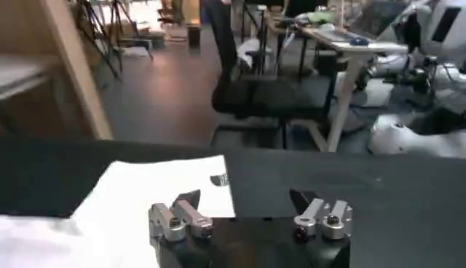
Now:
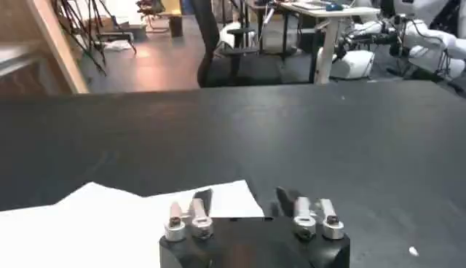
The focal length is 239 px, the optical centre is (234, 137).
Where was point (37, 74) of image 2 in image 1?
[53, 90]
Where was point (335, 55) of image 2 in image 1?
[355, 86]
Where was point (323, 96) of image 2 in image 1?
[358, 176]
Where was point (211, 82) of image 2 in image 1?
[227, 105]
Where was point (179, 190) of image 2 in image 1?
out of view
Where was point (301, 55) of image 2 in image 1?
[318, 77]
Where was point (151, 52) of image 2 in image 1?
[168, 61]
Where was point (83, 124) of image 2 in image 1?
[86, 191]
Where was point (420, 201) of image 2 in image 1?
out of view
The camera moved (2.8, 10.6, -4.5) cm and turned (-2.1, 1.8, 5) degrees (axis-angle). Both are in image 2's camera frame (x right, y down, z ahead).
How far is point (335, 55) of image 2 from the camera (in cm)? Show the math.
Same point in image 1: (355, 86)
Lens distortion: small
Corrected for the turn = (355, 86) rotated by (2.1, -1.8, -5) degrees = (342, 68)
Shift in y = 68 - 55 = 13 px
Pixels from centre = 68 - 137 = -69 px
Depth = (focal length · move down - pixels from centre · move ahead) / shift = (239 · 10.6 - (-69) · (-4.5)) / 13 = (2533.4 - 310.5) / 13 = 2222.9 / 13 = 171.0 cm
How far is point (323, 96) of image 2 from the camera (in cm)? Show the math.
Same point in image 1: (358, 176)
Lens distortion: small
Corrected for the turn = (358, 176) rotated by (2.1, -1.8, -5) degrees = (351, 156)
Shift in y = 156 - 96 = 60 px
Pixels from centre = 156 - 137 = 19 px
Depth = (focal length · move down - pixels from centre · move ahead) / shift = (239 · 10.6 - 19 · (-4.5)) / 60 = (2533.4 - (-85.5)) / 60 = 2618.9 / 60 = 43.6 cm
